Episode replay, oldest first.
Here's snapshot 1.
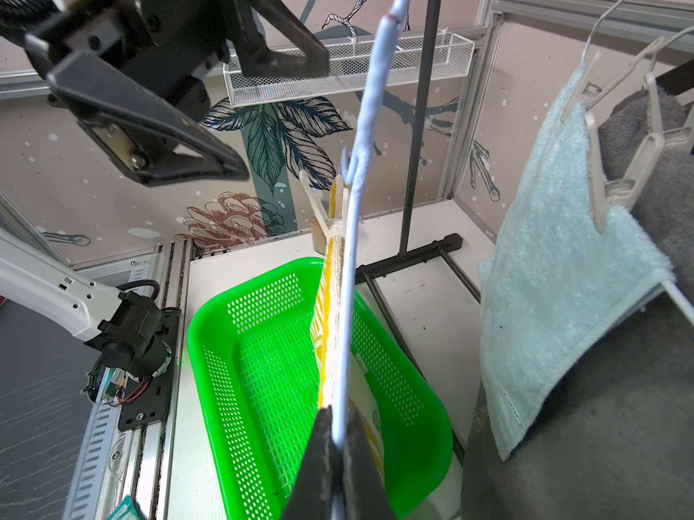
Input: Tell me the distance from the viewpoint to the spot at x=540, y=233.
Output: About 11.0 in.
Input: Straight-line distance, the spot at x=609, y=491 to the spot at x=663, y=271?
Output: About 4.9 in.
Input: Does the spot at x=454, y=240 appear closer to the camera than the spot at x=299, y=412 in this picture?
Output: No.
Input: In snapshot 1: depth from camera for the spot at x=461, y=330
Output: About 21.9 in.
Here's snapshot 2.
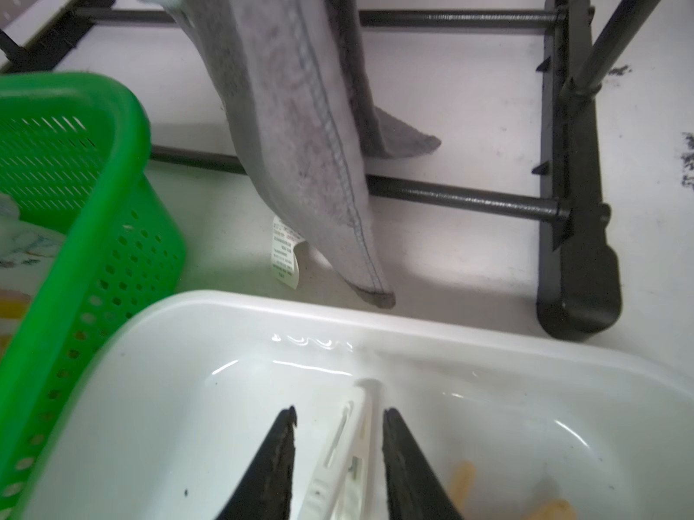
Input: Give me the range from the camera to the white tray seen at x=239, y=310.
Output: About 4.9 in.
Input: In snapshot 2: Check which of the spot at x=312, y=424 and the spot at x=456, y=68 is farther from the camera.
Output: The spot at x=456, y=68.
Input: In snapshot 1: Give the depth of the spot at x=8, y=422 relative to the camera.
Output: About 17.8 in.
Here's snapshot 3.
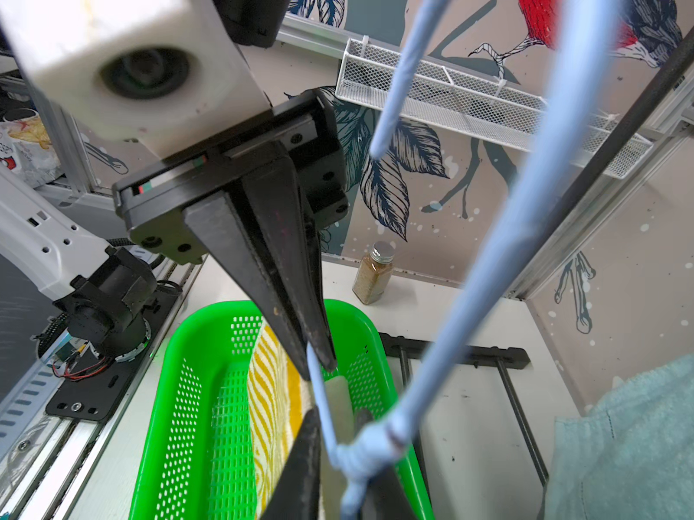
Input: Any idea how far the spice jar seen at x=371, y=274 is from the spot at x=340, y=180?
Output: About 14.8 in.
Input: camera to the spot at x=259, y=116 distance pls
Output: About 4.9 in.
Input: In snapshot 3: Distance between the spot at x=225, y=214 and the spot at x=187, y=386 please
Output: About 12.4 in.
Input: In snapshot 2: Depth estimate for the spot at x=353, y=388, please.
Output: About 6.4 in.
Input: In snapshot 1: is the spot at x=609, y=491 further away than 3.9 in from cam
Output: Yes.
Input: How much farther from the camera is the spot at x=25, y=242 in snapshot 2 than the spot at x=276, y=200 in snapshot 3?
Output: 2.7 in.
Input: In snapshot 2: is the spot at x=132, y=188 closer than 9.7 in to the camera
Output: Yes.
